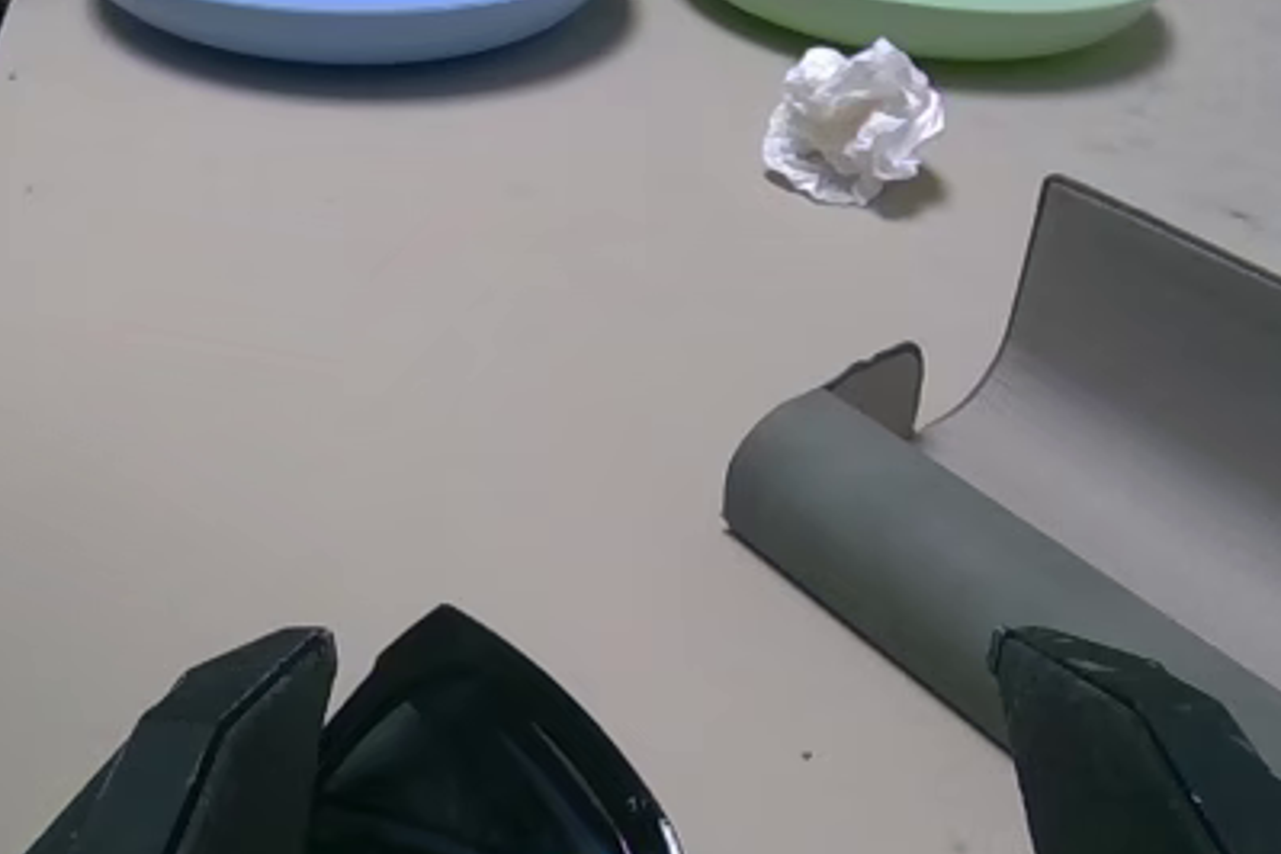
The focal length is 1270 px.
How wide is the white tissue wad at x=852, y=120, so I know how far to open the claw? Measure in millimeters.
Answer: 41 millimeters, roughly.
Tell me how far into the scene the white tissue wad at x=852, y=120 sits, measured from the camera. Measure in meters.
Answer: About 0.340 meters from the camera.
